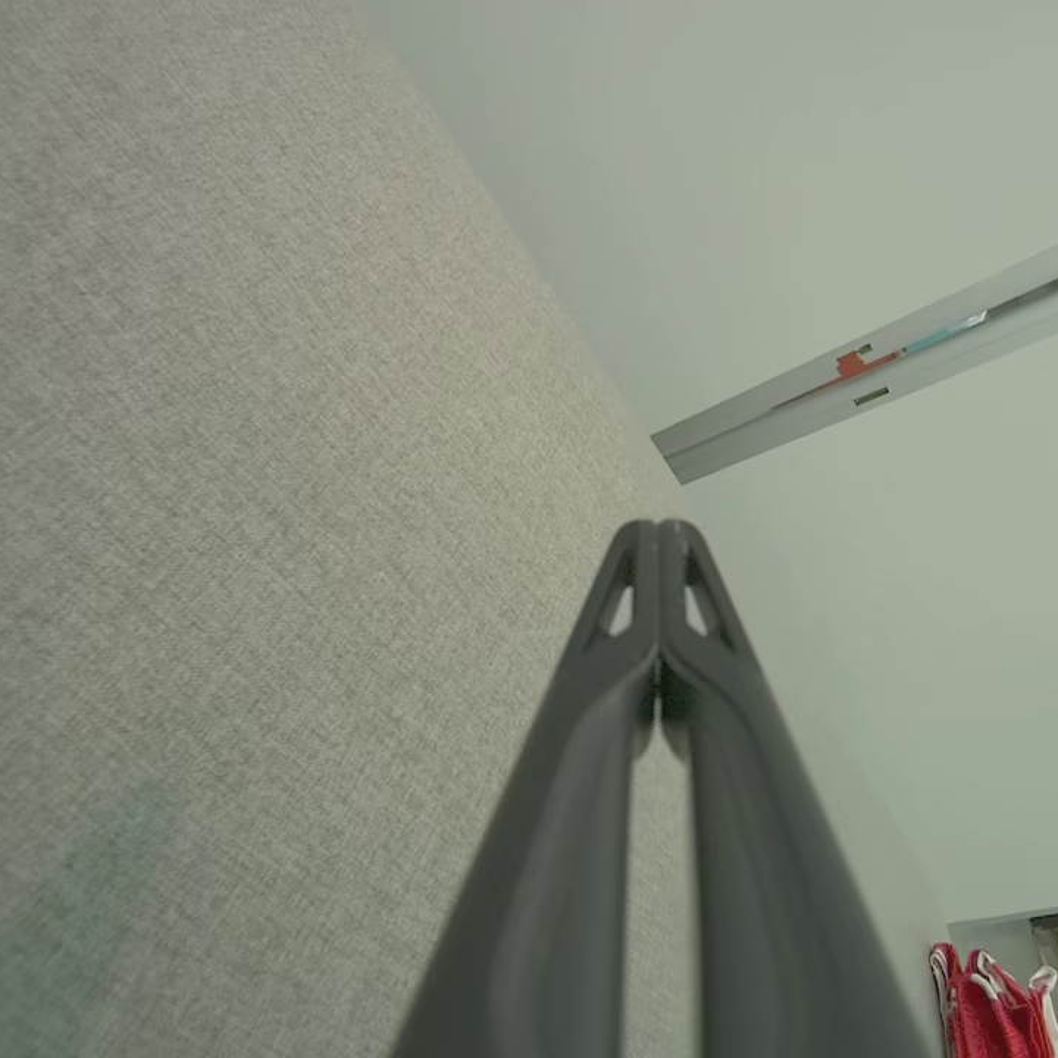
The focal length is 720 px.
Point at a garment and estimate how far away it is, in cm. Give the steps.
Location: (992, 1008)
Opposite edges: (939, 999), (1048, 999)
Apparent size = 1048 - 939 = 109 px
Actual size ~ 7.5 cm
Depth = focal length * actual size / apparent size = 720 * 7.5 / 109 = 49.5 cm
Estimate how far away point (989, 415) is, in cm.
73.0
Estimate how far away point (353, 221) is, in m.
0.265
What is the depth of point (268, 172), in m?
0.235
